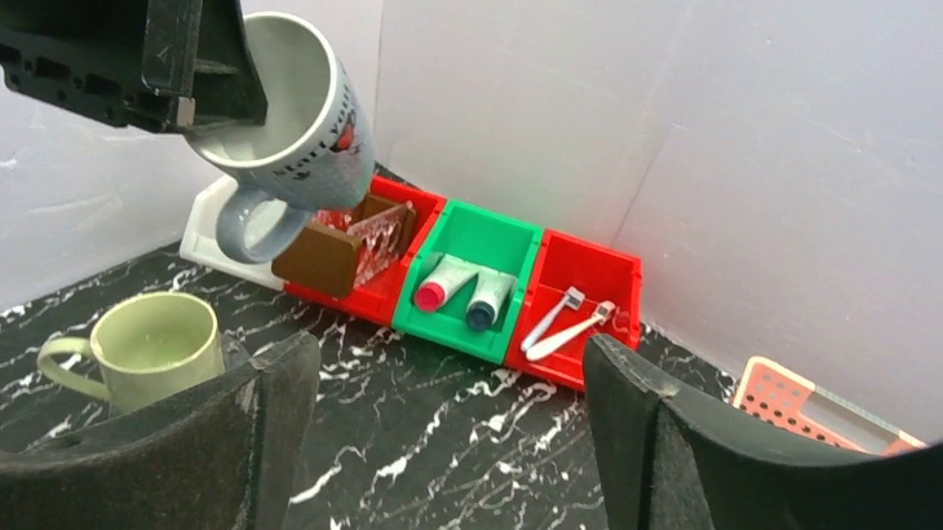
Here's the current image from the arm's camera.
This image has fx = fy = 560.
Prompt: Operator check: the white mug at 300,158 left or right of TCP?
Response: Should be left.

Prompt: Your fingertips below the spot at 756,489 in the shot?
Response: No.

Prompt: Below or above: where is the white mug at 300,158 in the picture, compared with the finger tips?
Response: In the picture, the white mug at 300,158 is above the finger tips.

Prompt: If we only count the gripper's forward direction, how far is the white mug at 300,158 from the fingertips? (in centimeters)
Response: Looks like 9.6 centimeters.

